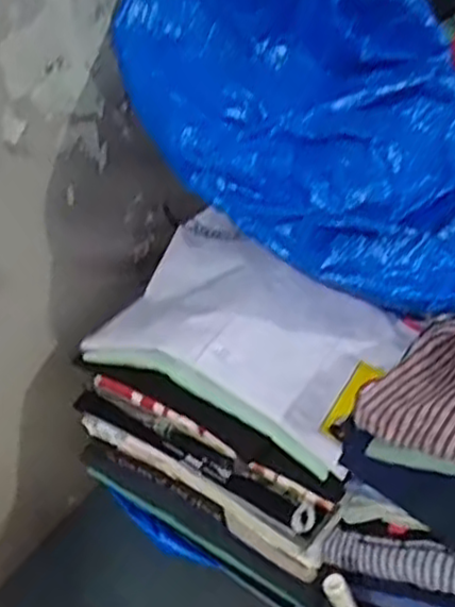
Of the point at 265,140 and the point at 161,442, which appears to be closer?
the point at 265,140

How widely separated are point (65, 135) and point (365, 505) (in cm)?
38.8

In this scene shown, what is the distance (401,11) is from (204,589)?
21.53 inches

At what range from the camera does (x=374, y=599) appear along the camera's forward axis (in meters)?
0.622

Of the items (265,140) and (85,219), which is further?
(85,219)

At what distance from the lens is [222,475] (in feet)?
2.142

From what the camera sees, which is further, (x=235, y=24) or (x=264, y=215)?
(x=235, y=24)

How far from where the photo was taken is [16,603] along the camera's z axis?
0.705m

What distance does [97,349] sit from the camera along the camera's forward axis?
678 millimetres

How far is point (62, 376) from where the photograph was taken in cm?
71.9

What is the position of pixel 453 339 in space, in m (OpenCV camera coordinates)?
(0.171, 0.027, 0.576)

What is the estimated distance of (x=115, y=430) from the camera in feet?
2.390

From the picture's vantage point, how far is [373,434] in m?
0.552

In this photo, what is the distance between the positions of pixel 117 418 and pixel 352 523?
23.8 cm

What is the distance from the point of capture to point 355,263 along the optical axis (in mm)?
606

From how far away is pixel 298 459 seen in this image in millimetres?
599

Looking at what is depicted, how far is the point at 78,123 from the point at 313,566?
0.431m

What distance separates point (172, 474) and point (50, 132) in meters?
0.314

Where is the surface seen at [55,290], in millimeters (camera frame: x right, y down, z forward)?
(-151, -10, 694)

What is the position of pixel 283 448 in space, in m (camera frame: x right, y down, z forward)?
(0.044, 0.114, 0.600)

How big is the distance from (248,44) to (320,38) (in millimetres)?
65
